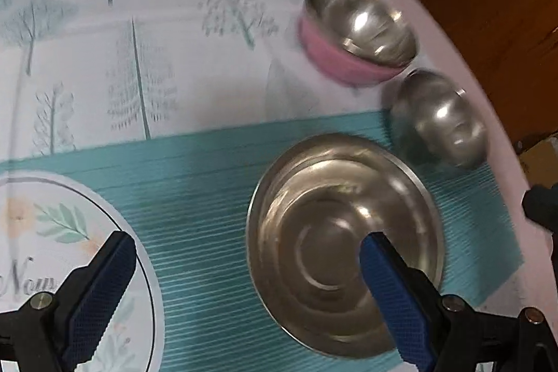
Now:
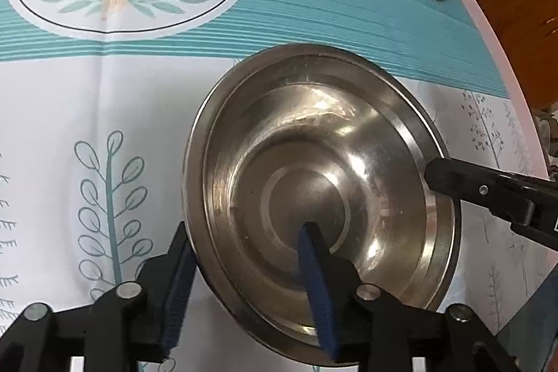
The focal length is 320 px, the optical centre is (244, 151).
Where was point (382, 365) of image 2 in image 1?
on the gripper
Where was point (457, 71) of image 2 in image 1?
hidden
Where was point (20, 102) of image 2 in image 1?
out of view
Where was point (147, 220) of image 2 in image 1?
out of view
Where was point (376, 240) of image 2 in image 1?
out of view
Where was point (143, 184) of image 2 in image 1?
out of view
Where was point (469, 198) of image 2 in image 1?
moved
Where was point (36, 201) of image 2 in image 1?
out of view
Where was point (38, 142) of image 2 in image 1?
out of view
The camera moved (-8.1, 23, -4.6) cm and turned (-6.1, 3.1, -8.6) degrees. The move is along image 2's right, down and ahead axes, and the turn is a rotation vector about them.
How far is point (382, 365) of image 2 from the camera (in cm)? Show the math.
In image 1: it moves with the camera, so can't triangulate
Depth by eye: about 5.0 cm
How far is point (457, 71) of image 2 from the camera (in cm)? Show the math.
In image 1: hidden, so can't triangulate
Depth by eye: about 29.7 cm
